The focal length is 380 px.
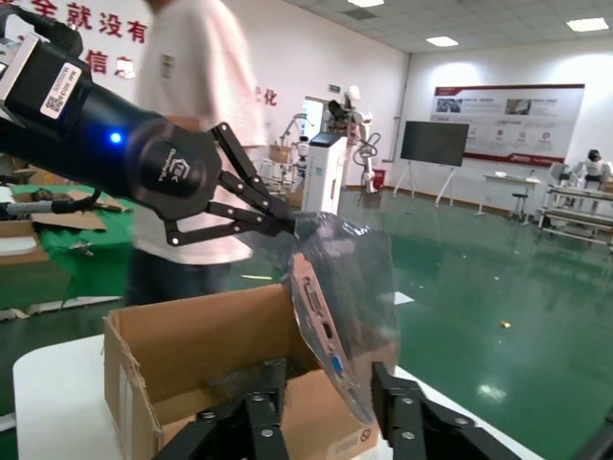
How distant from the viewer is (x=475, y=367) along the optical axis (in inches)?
82.69

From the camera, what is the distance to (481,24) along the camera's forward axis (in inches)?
236.99

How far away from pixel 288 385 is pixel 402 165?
772.2 cm

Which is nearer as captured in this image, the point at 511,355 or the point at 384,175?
the point at 511,355

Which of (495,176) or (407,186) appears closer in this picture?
(495,176)

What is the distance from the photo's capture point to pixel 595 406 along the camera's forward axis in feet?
6.15

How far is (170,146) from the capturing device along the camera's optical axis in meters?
0.29

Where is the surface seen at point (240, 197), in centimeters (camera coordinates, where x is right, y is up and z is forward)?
(-6.2, 3.2, 34.5)

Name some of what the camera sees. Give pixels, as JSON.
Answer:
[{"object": "person", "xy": [187, 106]}]

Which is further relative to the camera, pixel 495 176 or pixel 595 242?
pixel 495 176

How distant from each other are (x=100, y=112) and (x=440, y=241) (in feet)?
15.86

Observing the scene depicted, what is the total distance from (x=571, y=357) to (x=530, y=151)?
4809mm

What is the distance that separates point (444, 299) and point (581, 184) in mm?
3838

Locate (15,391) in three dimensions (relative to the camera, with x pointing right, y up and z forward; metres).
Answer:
(-0.448, -0.243, 0.568)

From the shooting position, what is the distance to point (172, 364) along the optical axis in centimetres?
57.0

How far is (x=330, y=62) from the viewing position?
700.9 cm

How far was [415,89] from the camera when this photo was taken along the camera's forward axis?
295.75 inches

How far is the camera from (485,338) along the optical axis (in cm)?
243.4
